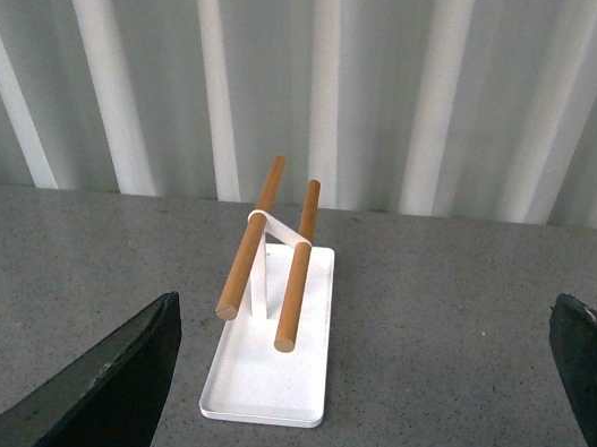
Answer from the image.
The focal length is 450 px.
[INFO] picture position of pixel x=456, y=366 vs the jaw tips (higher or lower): lower
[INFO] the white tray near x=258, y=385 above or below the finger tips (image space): below
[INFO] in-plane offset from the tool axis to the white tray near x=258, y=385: left 6.5 cm and down 27.2 cm
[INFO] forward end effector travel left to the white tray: 20.5 cm
